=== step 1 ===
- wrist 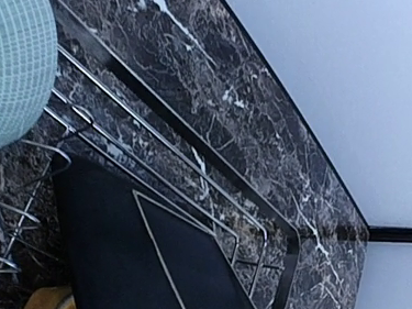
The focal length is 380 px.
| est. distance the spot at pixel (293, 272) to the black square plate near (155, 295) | 15 inches |
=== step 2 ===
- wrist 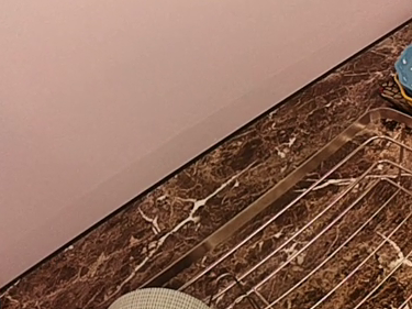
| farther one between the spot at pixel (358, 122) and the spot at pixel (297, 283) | the spot at pixel (358, 122) |
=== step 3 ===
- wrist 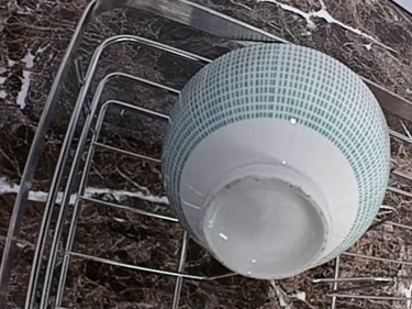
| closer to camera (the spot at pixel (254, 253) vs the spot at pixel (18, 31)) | the spot at pixel (254, 253) |
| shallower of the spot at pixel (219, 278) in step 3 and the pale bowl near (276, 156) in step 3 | the pale bowl near (276, 156) in step 3 |
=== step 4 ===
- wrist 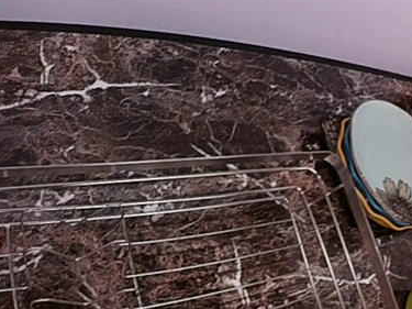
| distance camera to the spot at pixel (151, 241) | 15 inches |
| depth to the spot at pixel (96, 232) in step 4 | 14 inches |
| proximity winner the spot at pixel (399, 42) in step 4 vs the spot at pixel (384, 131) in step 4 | the spot at pixel (384, 131) in step 4 |
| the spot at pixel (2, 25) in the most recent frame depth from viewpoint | 17 inches |
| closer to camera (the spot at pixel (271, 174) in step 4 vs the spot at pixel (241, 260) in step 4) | the spot at pixel (241, 260) in step 4 |
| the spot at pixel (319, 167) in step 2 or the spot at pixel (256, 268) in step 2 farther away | the spot at pixel (319, 167) in step 2 |
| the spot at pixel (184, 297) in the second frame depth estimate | 11 inches |
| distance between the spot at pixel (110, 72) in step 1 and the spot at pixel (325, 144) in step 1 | 19 inches |
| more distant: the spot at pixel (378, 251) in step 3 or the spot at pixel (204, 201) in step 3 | the spot at pixel (378, 251) in step 3 |
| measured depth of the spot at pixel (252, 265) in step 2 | 16 inches |
